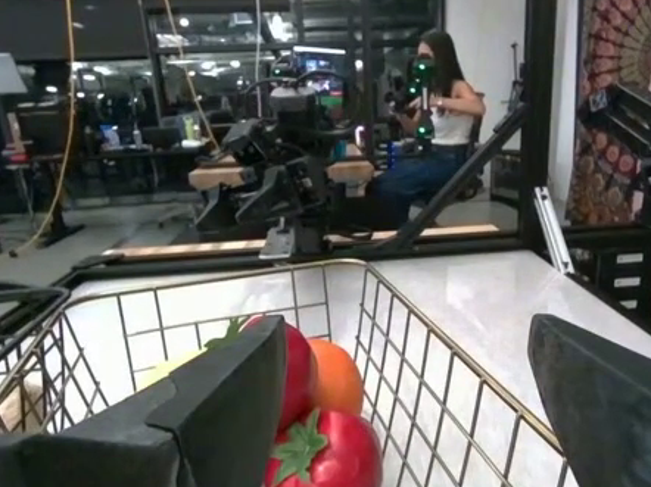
Operator: Say whether the red fruit at (302, 367) is less than 0.08 m from the pincer tips. True or false?
Robot: false
